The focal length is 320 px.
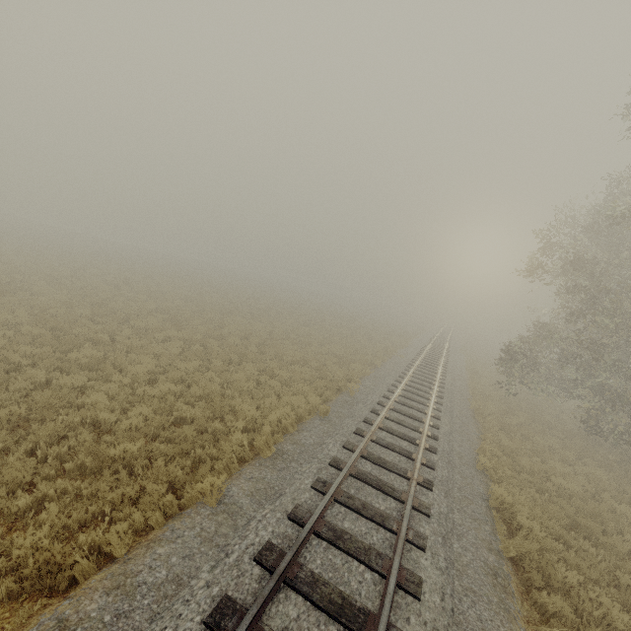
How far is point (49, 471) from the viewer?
609cm

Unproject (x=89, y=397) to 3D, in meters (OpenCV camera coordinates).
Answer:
(-6.46, 2.35, 9.01)

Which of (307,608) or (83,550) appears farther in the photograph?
(83,550)

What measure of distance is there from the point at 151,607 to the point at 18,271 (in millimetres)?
23625

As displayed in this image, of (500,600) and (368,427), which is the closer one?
(500,600)

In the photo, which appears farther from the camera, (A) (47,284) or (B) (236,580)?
(A) (47,284)

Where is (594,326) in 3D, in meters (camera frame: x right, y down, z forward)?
(11.64, 0.47, 13.19)

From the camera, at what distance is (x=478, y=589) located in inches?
224

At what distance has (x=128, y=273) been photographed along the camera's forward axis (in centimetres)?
2781

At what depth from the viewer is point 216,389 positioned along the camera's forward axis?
34.7 ft

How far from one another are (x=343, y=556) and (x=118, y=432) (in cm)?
589

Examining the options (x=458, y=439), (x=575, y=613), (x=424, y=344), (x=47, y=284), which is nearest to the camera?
(x=575, y=613)

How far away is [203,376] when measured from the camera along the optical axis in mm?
11594

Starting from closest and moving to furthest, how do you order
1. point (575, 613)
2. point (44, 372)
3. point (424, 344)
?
point (575, 613), point (44, 372), point (424, 344)

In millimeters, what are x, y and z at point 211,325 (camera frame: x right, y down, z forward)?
(-6419, 639, 19469)

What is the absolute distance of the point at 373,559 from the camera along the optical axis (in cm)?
547

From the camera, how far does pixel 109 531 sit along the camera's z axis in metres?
5.11

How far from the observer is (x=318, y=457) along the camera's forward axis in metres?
8.16

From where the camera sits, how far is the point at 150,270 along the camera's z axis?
3394 cm
